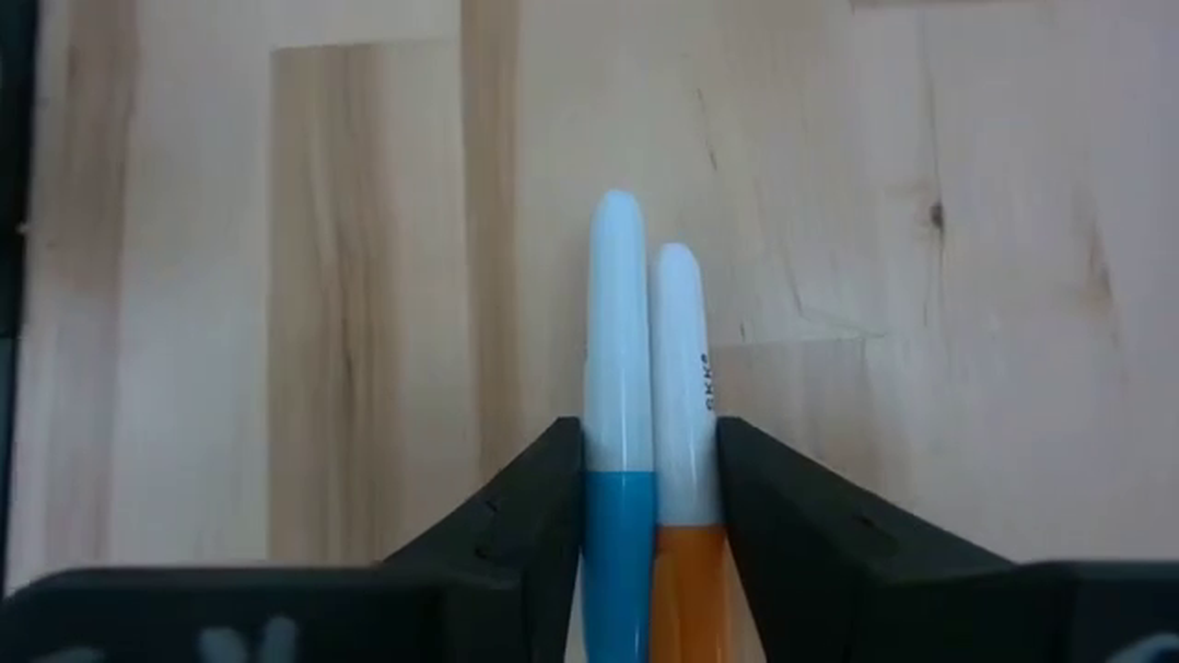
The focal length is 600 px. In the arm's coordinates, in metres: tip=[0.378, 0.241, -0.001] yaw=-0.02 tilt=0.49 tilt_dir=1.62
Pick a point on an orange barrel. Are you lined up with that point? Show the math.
Orange barrel: pixel (680, 369)
Spot straight below the gripper: (649, 437)
Gap right in the image ~ 0.005 m
Gap up in the image ~ 0.012 m
Image right, in the arm's axes = (cos(yaw), sin(yaw)) = (cos(-0.02), sin(-0.02)) = (1.000, -0.020)
Image up, in the arm's axes = (-sin(yaw), cos(yaw)) = (0.020, 1.000)
Move = gap right * image right + gap up * image up = 0.005 * (1.000, -0.020) + 0.012 * (0.020, 1.000) = (0.005, 0.012) m
Goal = tip + move = (0.378, 0.241) + (0.005, 0.012) = (0.383, 0.253) m
Length of the move = sqrt(0.005**2 + 0.012**2) = 0.013 m
Lined up (within 0.02 m)? 0.013 < 0.02, so yes
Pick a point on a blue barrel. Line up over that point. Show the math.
Blue barrel: pixel (618, 350)
Spot straight below the gripper: (649, 437)
Gap right in the image ~ -0.006 m
Gap up in the image ~ 0.015 m
Image right, in the arm's axes = (cos(yaw), sin(yaw)) = (cos(-0.02), sin(-0.02)) = (1.000, -0.020)
Image up, in the arm's axes = (-sin(yaw), cos(yaw)) = (0.020, 1.000)
Move = gap right * image right + gap up * image up = -0.006 * (1.000, -0.020) + 0.015 * (0.020, 1.000) = (-0.006, 0.015) m
Goal = tip + move = (0.378, 0.241) + (-0.006, 0.015) = (0.372, 0.256) m
Length of the move = sqrt((-0.006)**2 + 0.015**2) = 0.016 m
Already lined up (within 0.02 m)? 0.016 < 0.02, so yes
